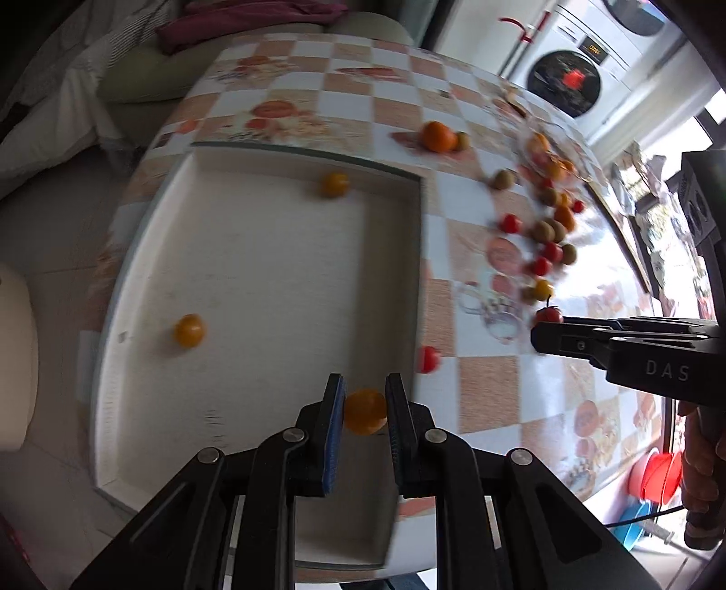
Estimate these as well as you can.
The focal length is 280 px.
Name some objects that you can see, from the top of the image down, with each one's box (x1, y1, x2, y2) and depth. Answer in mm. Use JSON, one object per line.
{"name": "white rectangular tray", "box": [91, 143, 422, 569], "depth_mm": 189}
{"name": "brown round fruit", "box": [491, 169, 516, 190], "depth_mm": 257}
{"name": "brown round fruit", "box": [539, 187, 559, 207], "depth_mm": 276}
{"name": "brown round fruit", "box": [544, 218, 567, 243], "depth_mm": 252}
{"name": "brown round fruit", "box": [531, 221, 555, 244], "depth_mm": 250}
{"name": "brown round fruit", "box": [561, 244, 577, 265], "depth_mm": 250}

